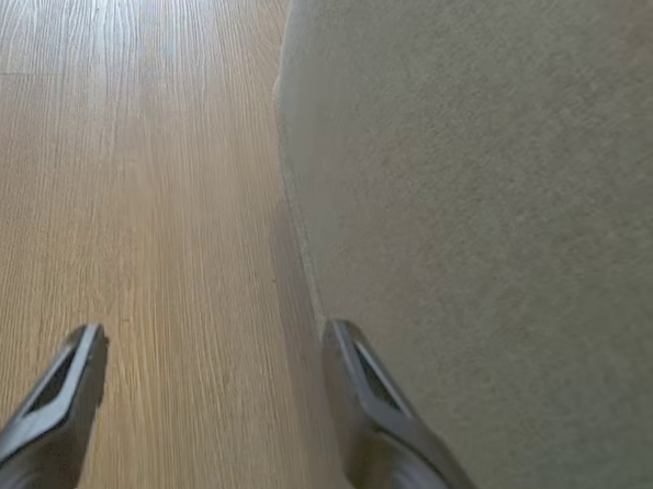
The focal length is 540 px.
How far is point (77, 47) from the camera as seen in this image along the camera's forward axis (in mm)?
588

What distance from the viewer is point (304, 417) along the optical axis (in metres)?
0.409

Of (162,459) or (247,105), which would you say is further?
(247,105)

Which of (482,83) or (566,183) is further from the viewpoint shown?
(482,83)

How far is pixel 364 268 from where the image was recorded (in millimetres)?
259

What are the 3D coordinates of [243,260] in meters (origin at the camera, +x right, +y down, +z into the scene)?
(-0.073, 0.014, 0.475)

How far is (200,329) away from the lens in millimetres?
427

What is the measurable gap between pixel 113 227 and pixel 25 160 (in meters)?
0.120

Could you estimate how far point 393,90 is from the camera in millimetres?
237

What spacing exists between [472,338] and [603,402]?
0.051 meters

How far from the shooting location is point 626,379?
0.137m

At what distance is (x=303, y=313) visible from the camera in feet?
1.505

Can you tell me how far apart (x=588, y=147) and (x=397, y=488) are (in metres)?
0.108

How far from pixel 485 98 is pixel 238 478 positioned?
0.978 ft

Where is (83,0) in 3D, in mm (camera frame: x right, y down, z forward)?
(-302, -310, 642)

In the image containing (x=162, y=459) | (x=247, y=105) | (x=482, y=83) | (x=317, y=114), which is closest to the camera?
(x=482, y=83)

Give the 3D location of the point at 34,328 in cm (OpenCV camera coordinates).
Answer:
(-22.7, 6.7, 39.1)

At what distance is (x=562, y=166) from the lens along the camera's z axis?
0.161 meters

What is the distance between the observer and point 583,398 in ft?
0.485

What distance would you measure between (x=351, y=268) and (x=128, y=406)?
0.216 metres

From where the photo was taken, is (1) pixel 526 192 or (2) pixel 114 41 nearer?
(1) pixel 526 192

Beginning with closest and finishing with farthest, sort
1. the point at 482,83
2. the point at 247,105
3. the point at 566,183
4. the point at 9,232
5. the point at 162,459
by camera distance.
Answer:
the point at 566,183, the point at 482,83, the point at 162,459, the point at 9,232, the point at 247,105

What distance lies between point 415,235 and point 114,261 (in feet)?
1.008
